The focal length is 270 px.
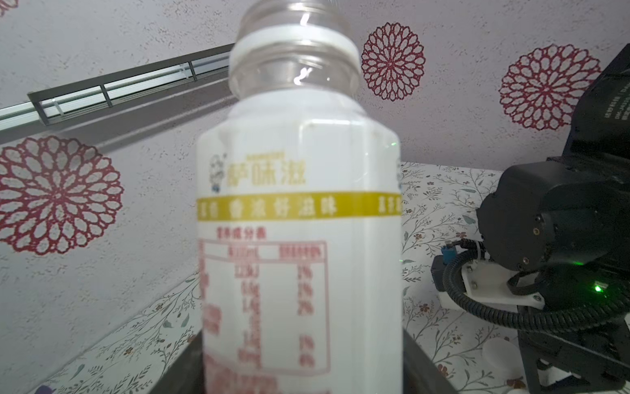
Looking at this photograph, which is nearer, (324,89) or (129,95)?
(324,89)

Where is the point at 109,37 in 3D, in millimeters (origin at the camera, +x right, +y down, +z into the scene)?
(-393, -286, 492)

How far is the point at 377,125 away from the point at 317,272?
0.033m

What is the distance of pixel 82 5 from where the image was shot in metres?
0.459

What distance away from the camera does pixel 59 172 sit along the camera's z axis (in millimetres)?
486

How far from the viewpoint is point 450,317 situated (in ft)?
1.320

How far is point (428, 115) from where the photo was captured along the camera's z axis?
0.751 meters

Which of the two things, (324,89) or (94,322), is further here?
(94,322)

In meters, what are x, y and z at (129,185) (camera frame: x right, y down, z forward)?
(-0.391, -0.023, 0.561)

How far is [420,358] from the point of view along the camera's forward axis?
71 millimetres

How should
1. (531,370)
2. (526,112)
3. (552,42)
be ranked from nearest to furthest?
(531,370) → (552,42) → (526,112)

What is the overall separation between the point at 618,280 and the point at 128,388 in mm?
594

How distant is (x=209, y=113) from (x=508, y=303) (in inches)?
25.13

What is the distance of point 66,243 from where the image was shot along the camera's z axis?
0.512m

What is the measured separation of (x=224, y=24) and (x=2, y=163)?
1.612 ft

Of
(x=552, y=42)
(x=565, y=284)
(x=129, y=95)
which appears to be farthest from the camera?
(x=552, y=42)

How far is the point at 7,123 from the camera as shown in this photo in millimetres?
419

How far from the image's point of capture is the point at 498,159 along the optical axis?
2.255ft

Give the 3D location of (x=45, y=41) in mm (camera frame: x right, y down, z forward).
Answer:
(-465, -252, 438)

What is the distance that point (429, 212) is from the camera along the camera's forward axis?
59.7cm

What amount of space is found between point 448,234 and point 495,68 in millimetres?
370

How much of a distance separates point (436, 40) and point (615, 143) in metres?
0.559

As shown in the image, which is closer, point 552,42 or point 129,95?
point 129,95
